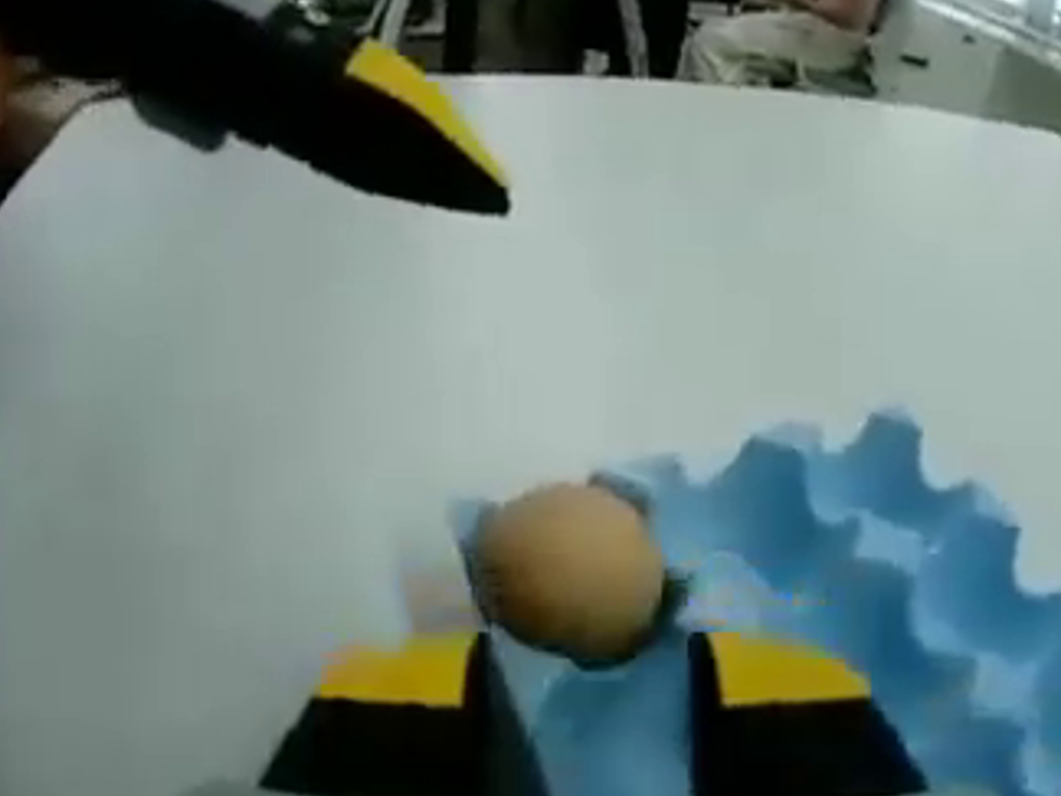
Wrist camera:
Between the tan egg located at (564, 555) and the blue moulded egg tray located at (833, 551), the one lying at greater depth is the blue moulded egg tray.
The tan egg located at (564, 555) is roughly 4.0 cm across.
